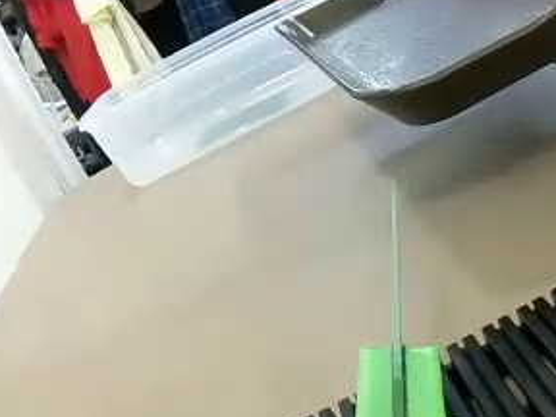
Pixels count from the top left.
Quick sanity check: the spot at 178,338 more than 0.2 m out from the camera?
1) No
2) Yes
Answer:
2
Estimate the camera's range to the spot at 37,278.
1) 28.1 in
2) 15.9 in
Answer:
1
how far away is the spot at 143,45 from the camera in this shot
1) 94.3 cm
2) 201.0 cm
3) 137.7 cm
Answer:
2
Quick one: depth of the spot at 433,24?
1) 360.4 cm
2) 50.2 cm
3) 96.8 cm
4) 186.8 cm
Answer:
2
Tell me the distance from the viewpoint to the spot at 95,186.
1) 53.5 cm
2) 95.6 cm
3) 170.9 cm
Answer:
2
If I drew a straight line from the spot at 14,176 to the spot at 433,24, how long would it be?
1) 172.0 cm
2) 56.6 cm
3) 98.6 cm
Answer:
1
